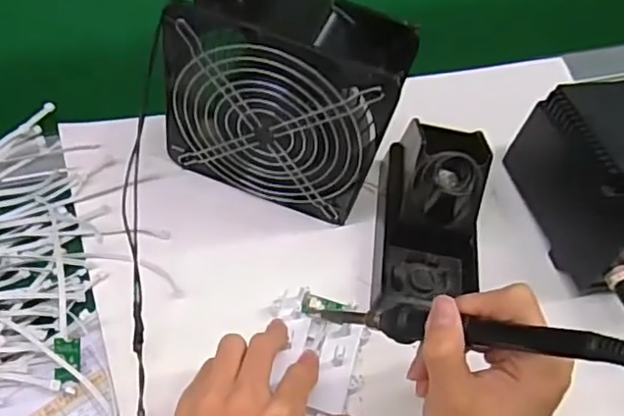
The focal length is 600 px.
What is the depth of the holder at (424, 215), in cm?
44.5
